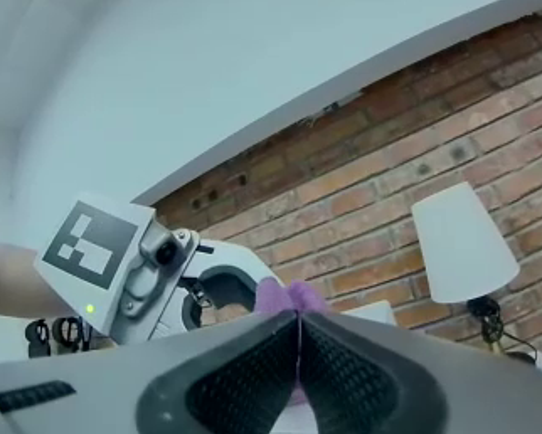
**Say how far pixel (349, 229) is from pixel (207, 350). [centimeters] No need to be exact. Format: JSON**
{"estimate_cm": 54}

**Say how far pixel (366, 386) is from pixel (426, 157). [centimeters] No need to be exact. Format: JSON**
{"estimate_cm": 56}

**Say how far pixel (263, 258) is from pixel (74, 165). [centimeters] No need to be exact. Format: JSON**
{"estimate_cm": 107}

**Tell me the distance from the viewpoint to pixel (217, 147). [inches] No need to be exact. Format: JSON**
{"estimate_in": 24}

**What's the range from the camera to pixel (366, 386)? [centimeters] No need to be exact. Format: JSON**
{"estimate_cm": 7}

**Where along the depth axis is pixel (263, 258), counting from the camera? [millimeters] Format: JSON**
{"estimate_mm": 689}

